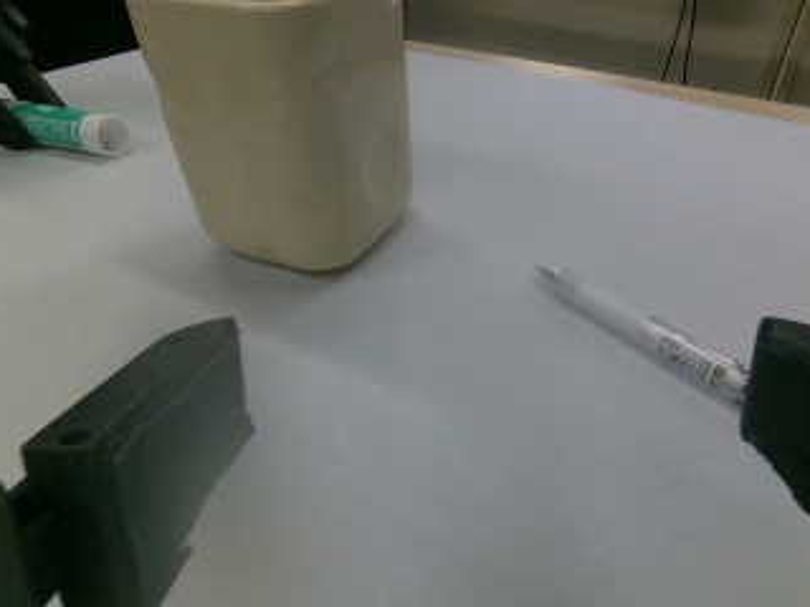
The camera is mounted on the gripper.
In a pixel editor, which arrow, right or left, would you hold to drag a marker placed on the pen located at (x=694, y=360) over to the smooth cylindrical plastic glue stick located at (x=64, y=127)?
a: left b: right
a: left
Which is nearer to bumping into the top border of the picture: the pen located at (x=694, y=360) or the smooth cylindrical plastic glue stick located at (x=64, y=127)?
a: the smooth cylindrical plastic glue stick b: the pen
a: the smooth cylindrical plastic glue stick
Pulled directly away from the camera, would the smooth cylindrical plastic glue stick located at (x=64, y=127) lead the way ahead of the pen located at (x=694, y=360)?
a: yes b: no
a: yes
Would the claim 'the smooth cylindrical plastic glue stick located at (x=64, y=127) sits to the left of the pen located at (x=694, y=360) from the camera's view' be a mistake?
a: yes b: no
b: no
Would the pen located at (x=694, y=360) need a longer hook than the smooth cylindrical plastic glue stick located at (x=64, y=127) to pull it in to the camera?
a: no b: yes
a: no
